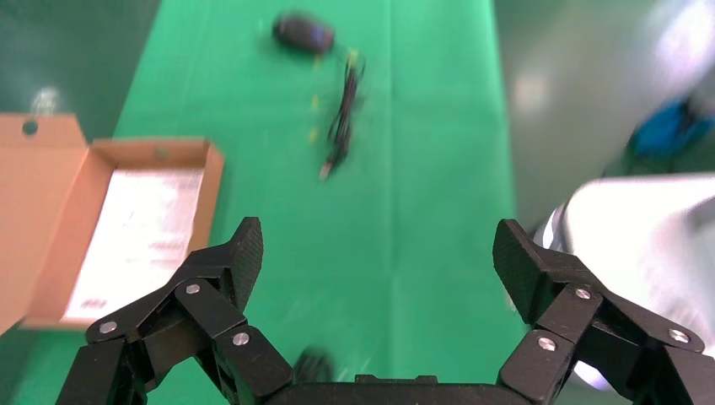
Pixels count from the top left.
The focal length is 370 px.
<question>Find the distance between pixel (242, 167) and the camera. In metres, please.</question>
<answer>Approximately 0.525 metres.</answer>
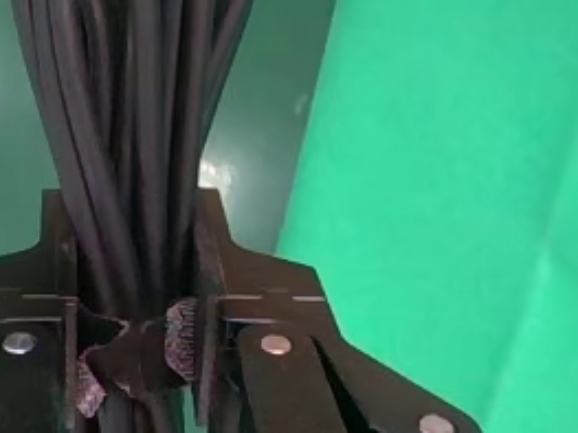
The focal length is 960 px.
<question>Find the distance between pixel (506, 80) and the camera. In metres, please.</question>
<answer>Approximately 0.401 metres.</answer>
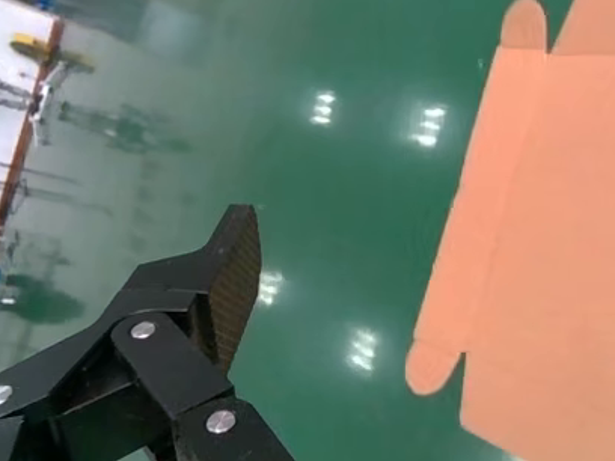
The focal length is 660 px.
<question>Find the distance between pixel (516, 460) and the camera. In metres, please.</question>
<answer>Approximately 0.412 metres.</answer>
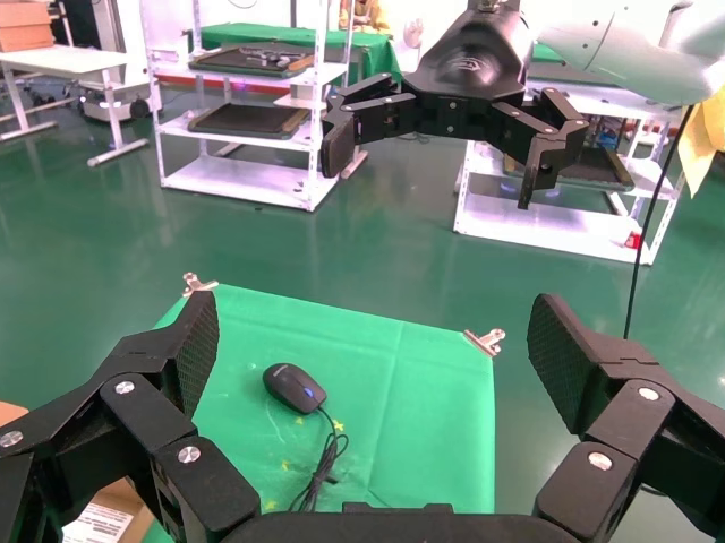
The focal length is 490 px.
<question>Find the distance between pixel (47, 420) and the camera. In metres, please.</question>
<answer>Approximately 0.095 metres.</answer>
